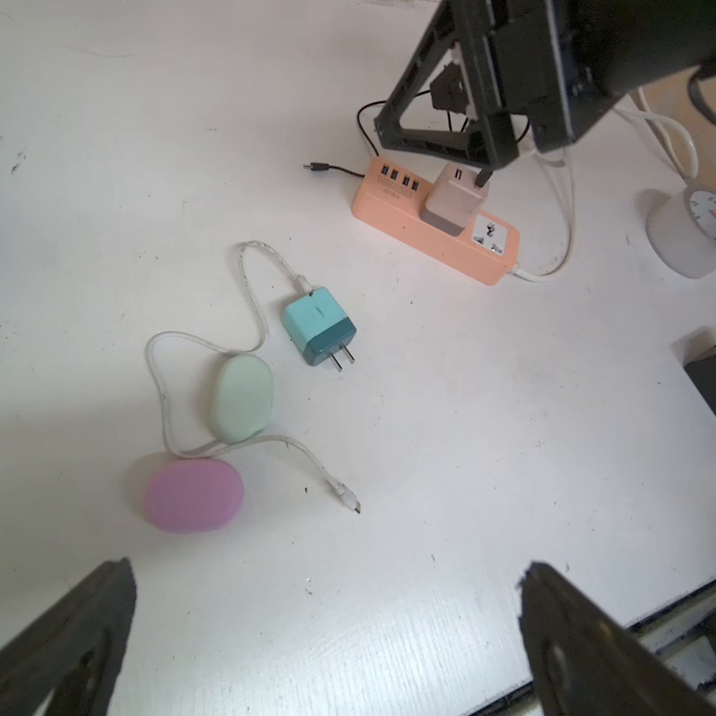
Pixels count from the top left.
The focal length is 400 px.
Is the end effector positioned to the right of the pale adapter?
no
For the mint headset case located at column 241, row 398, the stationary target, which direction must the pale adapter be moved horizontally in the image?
left
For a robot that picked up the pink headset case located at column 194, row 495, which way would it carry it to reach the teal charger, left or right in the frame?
right
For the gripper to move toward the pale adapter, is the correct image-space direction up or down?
up
